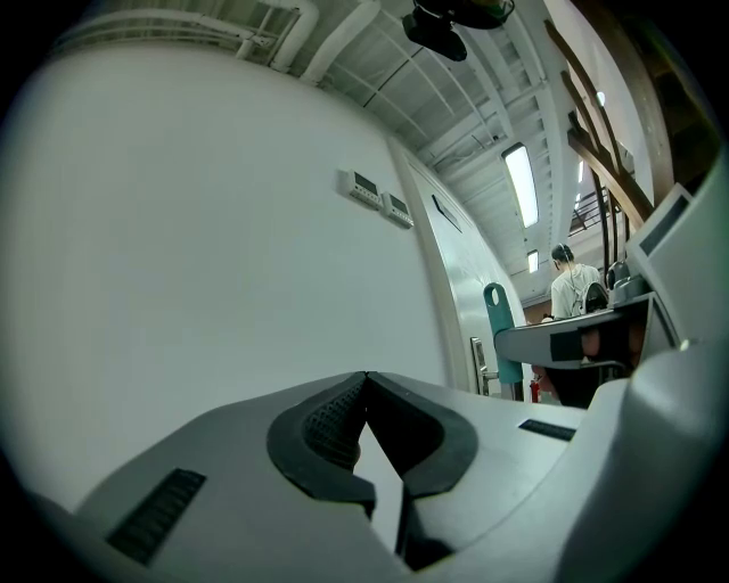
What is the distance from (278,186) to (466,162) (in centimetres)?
161.8

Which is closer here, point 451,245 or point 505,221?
point 451,245

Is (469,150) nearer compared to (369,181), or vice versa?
(369,181)

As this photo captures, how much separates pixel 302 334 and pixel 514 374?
219mm

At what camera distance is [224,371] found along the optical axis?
0.12m

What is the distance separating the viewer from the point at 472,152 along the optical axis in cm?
108.8

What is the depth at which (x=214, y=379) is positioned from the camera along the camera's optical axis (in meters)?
0.11

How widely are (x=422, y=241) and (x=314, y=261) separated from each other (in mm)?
354

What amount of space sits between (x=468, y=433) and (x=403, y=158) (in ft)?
2.86

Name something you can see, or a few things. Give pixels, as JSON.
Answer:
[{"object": "person", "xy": [575, 290]}]

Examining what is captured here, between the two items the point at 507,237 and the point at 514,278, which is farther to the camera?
the point at 514,278

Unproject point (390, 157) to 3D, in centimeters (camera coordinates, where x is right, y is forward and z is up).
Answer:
(10.8, 61.1, 55.8)

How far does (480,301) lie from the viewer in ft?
2.32

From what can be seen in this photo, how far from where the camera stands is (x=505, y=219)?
2019mm

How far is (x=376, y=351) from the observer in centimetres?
23.9

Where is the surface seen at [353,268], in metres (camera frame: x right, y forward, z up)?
(-0.017, 0.266, 0.035)

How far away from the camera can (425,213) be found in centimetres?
50.9

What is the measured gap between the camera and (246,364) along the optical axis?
0.14 m
